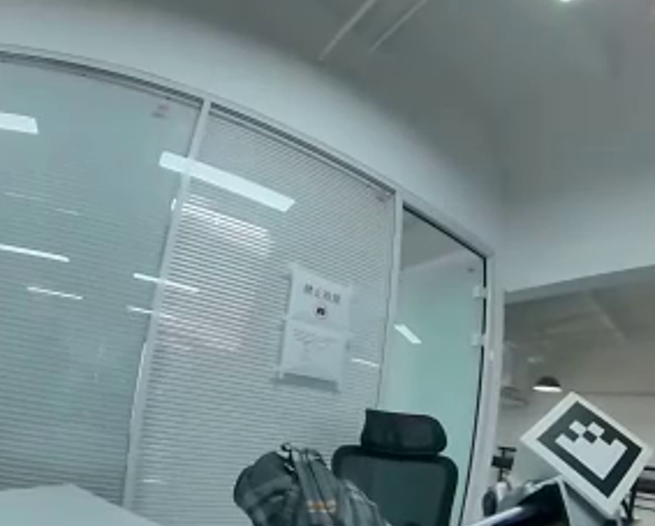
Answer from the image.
**Question:** Depth reading at the plaid backpack at (297,501)?
**Answer:** Approximately 16.3 centimetres

**Question:** From this vantage point, how far off is the spot at pixel (126,344)?
**Answer:** Approximately 101.7 centimetres

**Question:** Of the spot at pixel (320,128) and the spot at pixel (5,404), which is a longer way from the camera?
**Answer:** The spot at pixel (320,128)

**Question:** Compute the depth of the spot at pixel (561,492) in camera coordinates.
**Answer:** Approximately 13.9 centimetres

**Question:** Say how far the plaid backpack at (297,501) is from the spot at pixel (126,344).
**Answer:** Approximately 107.8 centimetres

**Question:** Which sits closer to the camera, the spot at pixel (415,279) or the spot at pixel (510,355), in this frame?
**Answer:** The spot at pixel (415,279)

**Question:** What's the depth to the spot at pixel (151,249)?
**Answer:** Approximately 116.8 centimetres

